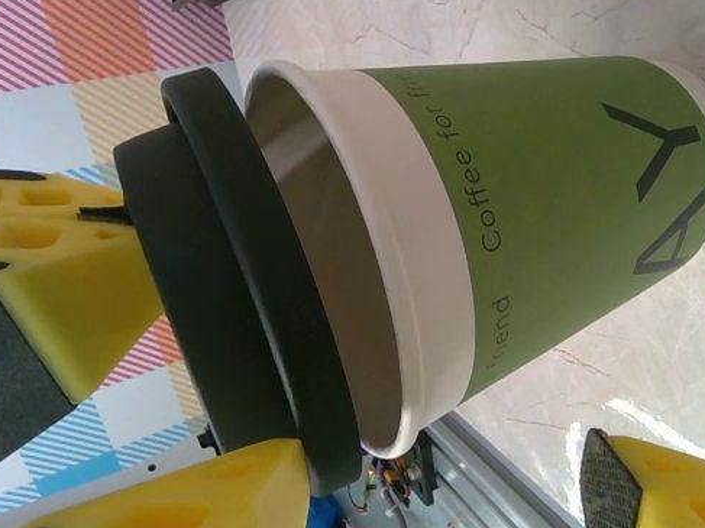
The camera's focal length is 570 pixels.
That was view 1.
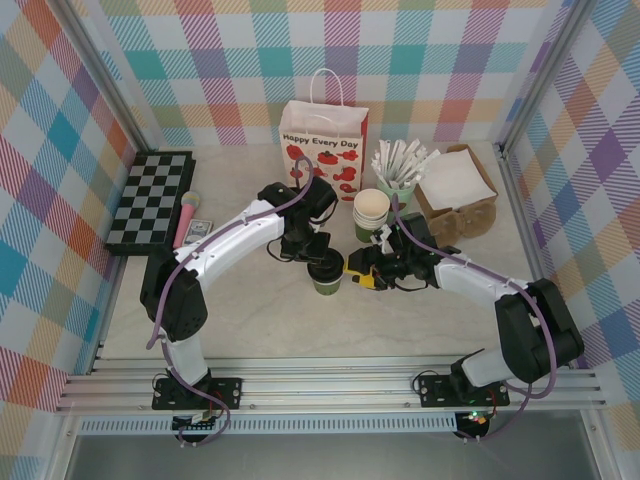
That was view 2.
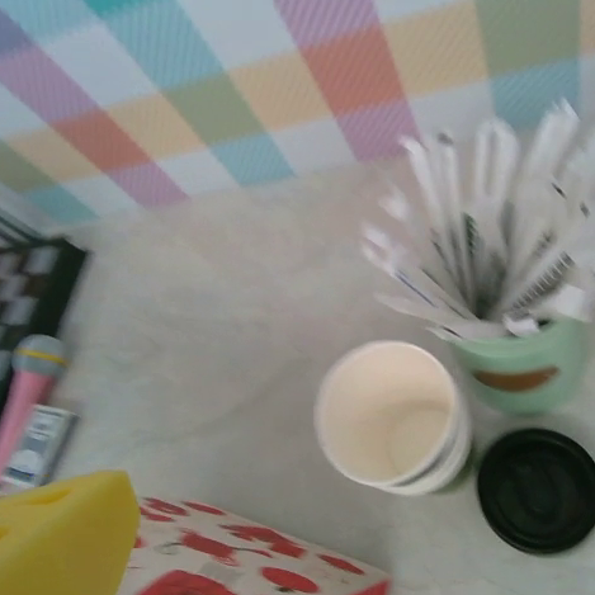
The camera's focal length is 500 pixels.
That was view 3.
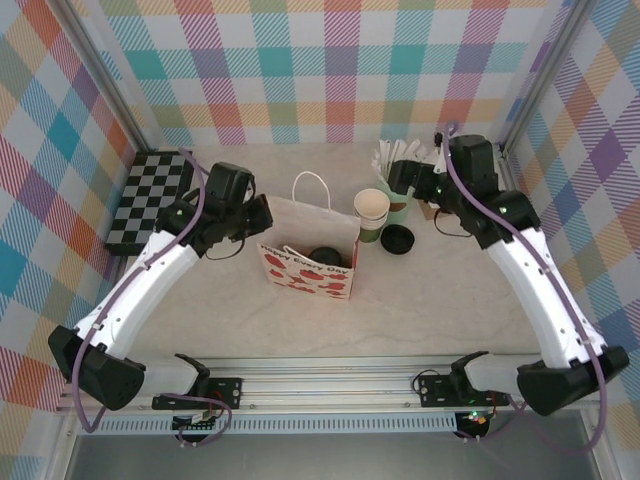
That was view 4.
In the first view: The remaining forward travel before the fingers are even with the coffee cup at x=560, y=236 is 0.031 m.
